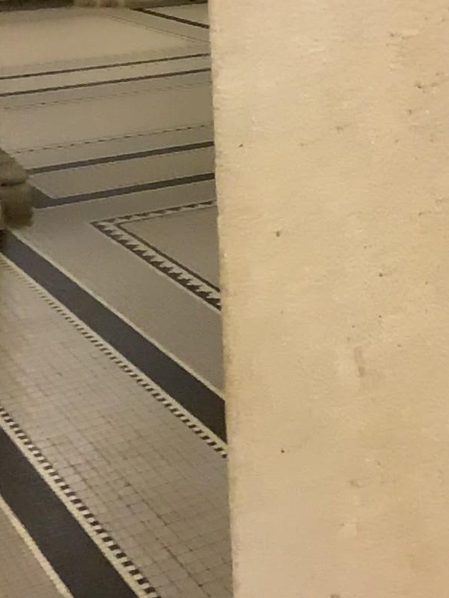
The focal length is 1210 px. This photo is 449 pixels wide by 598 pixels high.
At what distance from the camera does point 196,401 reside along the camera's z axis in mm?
3603

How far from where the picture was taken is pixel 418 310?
1138mm

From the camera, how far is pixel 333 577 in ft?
4.60

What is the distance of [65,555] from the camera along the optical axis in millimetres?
2837

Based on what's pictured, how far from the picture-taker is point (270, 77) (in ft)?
4.28

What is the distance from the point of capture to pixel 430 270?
1.11 meters

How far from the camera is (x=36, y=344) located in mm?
3999

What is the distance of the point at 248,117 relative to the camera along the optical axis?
4.50 feet

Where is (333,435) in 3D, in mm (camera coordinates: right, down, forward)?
(119, 149, 1330)

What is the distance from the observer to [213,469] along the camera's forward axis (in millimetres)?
3210
